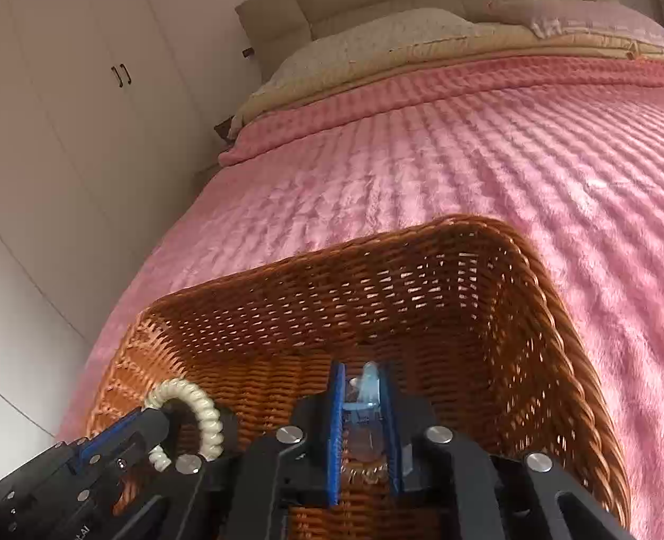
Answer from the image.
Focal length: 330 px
Can you tell if the spot at pixel <112, 410> is more than 29 cm away from the camera? Yes or no? no
Which is the closer of the two, the spot at pixel <608, 416> or the spot at pixel <206, 178>? the spot at pixel <608, 416>
What's the distance to the spot at pixel <390, 277> from the camera position? roughly 18.7 cm
From the camera's point of view, how much farther is the spot at pixel <512, 198> than the spot at pixel <610, 309>? roughly 11.8 cm
I need the actual distance from the spot at pixel <608, 416> to the spot at pixel <206, 178>, not the on-screen one. roughly 174.2 cm
What is the distance between the camera and the spot at pixel <176, 96>? roughly 146.8 cm
